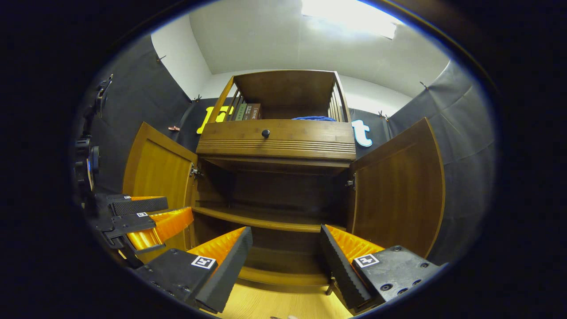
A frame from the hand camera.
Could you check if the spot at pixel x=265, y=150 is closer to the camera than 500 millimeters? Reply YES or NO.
YES
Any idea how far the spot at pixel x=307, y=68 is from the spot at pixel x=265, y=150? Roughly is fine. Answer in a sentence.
The distance from the spot at pixel x=307, y=68 to the spot at pixel x=265, y=150 is 1568 millimeters.
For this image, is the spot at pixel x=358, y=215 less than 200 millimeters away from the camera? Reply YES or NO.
NO
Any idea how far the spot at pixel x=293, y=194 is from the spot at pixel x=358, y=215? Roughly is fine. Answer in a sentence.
The estimated distance from the spot at pixel x=358, y=215 to the spot at pixel x=293, y=194 is 340 millimeters.
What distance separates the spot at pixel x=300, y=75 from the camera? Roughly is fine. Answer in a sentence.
From the viewpoint of this photo, the spot at pixel x=300, y=75 is 529 millimeters away.
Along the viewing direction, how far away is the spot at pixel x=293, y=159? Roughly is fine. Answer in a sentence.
From where the picture was taken, the spot at pixel x=293, y=159 is about 377 millimeters away.
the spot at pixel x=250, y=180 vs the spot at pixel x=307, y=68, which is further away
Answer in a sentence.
Comparing the spot at pixel x=307, y=68 and the spot at pixel x=250, y=180, the more distant object is the spot at pixel x=307, y=68.
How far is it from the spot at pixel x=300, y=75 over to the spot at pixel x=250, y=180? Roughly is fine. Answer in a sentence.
The real-world distance between the spot at pixel x=300, y=75 and the spot at pixel x=250, y=180 is approximately 594 millimeters.
